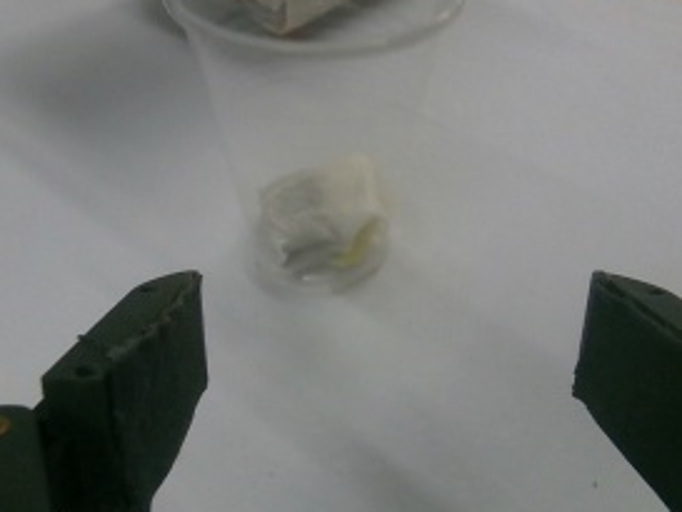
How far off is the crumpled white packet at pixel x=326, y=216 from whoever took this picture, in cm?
17.6 centimeters
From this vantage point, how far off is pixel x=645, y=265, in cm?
19.7 centimeters
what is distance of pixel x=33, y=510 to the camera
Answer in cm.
5.0 centimeters
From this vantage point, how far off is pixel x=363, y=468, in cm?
14.8 centimeters
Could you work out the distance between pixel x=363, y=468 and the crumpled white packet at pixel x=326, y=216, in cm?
7.7 centimeters
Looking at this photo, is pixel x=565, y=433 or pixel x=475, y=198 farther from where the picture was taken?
pixel x=475, y=198
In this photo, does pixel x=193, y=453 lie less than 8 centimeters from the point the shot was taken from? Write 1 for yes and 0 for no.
0
